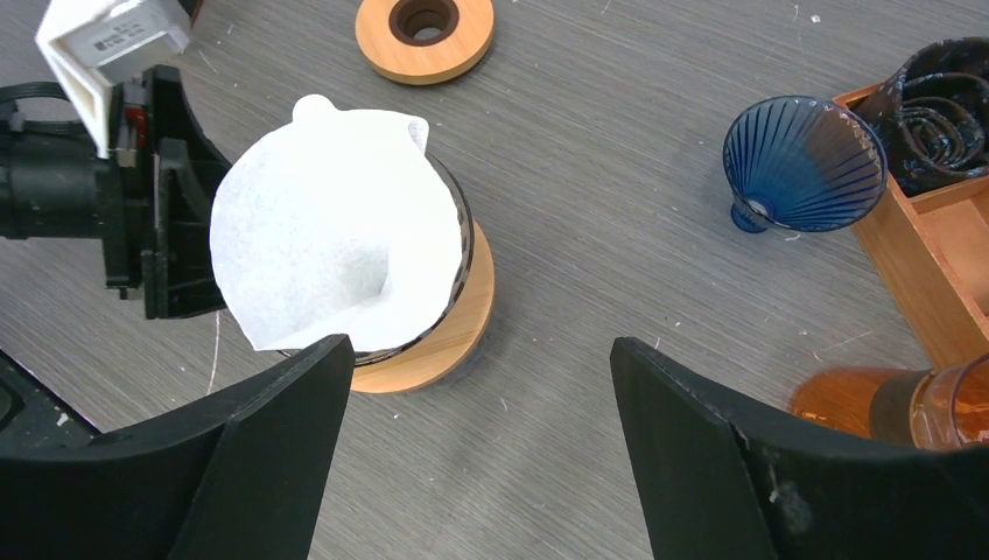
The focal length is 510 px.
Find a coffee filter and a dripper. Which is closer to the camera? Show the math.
Coffee filter: at (332, 222), depth ≈ 21.4 cm
Dripper: at (467, 315), depth ≈ 26.3 cm
Depths: 21.4 < 26.3
Closer: coffee filter
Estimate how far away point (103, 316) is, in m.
0.40
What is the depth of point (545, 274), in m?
0.38
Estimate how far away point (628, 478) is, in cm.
33.3
